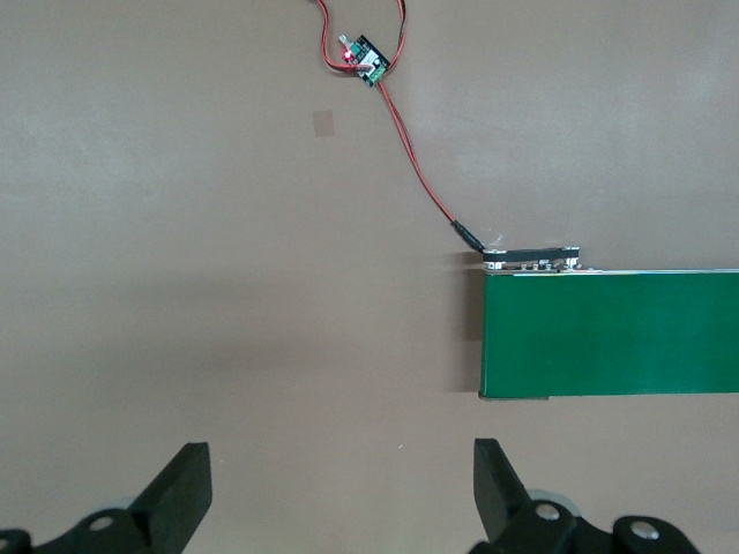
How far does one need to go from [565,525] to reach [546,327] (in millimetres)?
448

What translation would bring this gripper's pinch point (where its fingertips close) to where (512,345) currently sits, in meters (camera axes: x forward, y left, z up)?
(0.359, -0.173, -0.012)

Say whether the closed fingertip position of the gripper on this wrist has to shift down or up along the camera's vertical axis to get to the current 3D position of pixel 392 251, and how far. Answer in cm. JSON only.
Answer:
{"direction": "up", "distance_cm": 10.2}

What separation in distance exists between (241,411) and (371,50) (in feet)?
1.60

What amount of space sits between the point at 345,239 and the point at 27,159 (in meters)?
0.40

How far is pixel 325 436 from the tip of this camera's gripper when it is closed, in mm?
477

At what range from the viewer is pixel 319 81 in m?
0.53

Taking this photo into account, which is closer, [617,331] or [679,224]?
[617,331]

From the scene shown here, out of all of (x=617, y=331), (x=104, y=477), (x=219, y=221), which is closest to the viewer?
(x=617, y=331)

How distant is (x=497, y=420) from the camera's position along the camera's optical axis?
0.61 m

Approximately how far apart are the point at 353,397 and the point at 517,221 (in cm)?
31.5

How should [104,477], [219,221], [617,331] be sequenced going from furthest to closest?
[104,477], [219,221], [617,331]

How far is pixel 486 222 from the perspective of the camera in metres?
0.56

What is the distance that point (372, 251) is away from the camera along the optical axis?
56.9cm

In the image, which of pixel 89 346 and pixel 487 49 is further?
pixel 89 346

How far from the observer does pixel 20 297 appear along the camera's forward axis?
57.3 centimetres

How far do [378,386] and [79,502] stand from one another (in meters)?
0.46

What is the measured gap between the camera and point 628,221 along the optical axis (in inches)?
22.27

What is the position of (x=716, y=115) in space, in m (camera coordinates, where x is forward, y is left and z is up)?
(0.543, -0.420, 0.204)

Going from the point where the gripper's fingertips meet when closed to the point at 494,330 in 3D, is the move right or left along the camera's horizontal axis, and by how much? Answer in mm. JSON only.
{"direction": "right", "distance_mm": 152}

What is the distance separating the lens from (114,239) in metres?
0.56

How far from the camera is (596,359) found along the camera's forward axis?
524mm

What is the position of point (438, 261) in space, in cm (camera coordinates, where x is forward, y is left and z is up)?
(57.3, -8.3, 2.6)

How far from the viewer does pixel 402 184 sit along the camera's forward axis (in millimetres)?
555

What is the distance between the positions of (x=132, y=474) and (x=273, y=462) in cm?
19.9

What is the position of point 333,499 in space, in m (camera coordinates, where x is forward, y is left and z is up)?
(0.631, 0.057, -0.308)

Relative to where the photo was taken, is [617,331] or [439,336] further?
[439,336]
